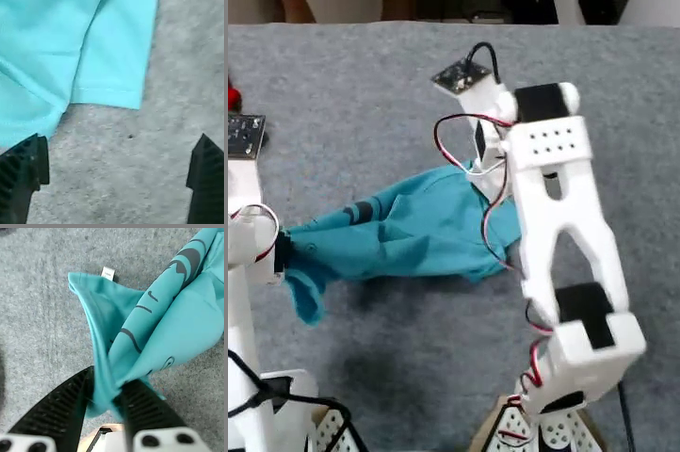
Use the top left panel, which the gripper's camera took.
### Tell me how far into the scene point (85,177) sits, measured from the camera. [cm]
26cm

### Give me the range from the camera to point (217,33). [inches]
9in

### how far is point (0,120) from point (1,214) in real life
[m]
0.14m

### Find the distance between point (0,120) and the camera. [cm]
22cm

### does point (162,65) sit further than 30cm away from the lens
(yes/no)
no

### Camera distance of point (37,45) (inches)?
8in

